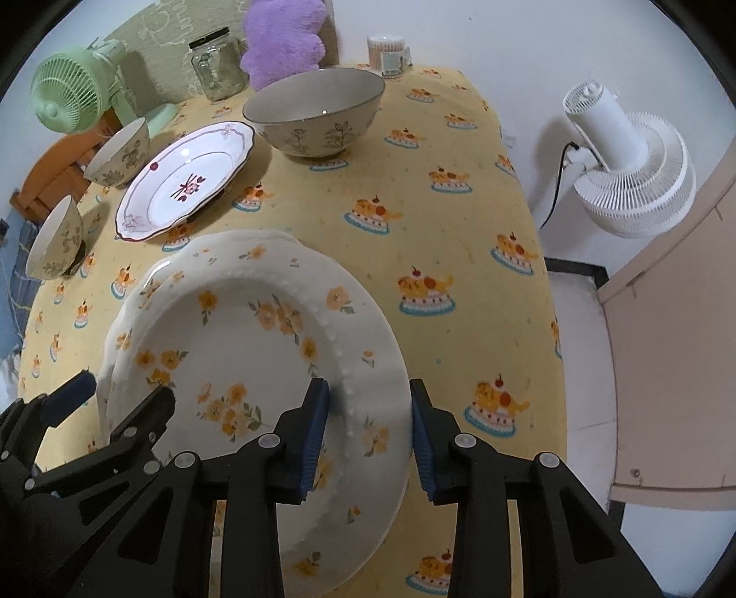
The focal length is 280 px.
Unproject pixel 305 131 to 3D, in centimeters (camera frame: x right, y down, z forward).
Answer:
(-4.6, -13.8, 17.8)

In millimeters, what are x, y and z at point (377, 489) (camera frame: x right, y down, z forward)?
(4, 65, 91)

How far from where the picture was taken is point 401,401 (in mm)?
103

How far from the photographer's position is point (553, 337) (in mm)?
170

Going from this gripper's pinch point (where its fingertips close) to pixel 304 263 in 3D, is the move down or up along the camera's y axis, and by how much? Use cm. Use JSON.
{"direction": "up", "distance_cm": 6.1}

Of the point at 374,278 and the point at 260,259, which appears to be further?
the point at 374,278

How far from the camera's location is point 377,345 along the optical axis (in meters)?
0.115

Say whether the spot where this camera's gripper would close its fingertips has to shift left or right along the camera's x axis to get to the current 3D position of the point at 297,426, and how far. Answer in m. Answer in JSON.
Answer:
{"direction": "left", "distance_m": 0.023}

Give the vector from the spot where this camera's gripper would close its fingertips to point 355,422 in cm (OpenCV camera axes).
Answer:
(-0.5, 0.5, -2.5)

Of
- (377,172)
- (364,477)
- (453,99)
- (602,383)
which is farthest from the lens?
(602,383)

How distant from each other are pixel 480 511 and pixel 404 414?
52mm

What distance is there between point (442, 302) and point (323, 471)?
0.127m

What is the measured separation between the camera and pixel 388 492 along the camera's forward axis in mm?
90

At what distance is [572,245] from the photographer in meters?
0.816

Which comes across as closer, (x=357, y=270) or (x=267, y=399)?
(x=267, y=399)

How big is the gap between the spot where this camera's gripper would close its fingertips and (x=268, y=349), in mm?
56

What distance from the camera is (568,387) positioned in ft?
2.691

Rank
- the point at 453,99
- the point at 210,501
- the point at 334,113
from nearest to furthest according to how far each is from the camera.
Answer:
the point at 210,501
the point at 334,113
the point at 453,99

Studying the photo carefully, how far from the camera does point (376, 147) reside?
24.7cm

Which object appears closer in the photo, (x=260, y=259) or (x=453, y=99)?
(x=260, y=259)

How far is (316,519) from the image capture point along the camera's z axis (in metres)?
0.095

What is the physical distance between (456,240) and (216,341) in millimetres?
177

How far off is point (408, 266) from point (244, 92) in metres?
0.451

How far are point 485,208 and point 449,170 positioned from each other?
52 mm

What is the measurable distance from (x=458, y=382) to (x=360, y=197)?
0.531 feet

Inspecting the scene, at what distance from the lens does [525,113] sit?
407mm

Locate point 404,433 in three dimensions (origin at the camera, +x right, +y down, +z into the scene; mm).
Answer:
(14, 44, 98)
